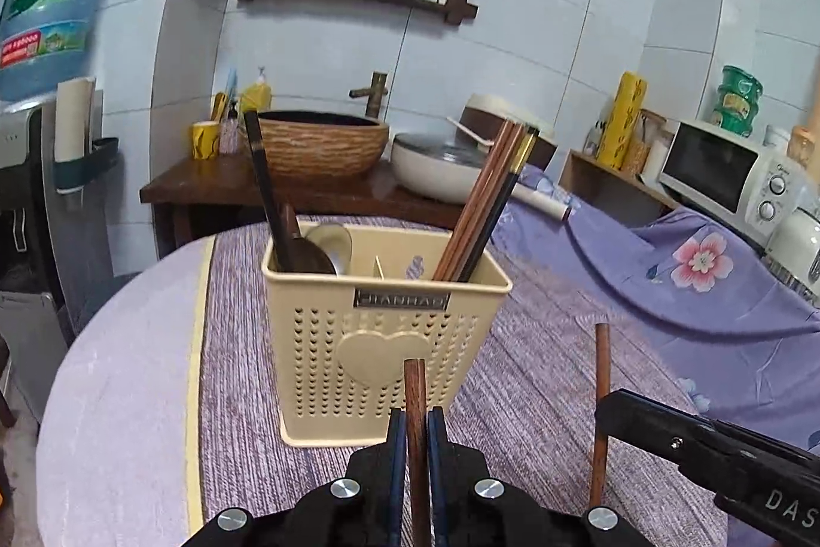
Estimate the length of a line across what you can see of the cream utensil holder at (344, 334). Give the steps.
Actual size ≈ 13.3 cm
Opposite edges: (272, 345), (492, 320)
Size in pixels = sqrt((492 - 272)^2 + (345 - 320)^2) = 221 px
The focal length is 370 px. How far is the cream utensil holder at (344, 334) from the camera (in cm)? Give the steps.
Depth = focal length * actual size / size in pixels = 370 * 13.3 / 221 = 22.3 cm
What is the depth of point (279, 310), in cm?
18.5
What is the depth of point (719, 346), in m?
0.562
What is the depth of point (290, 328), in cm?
19.4
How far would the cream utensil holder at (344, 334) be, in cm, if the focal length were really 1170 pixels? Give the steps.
Depth = focal length * actual size / size in pixels = 1170 * 13.3 / 221 = 70.4 cm
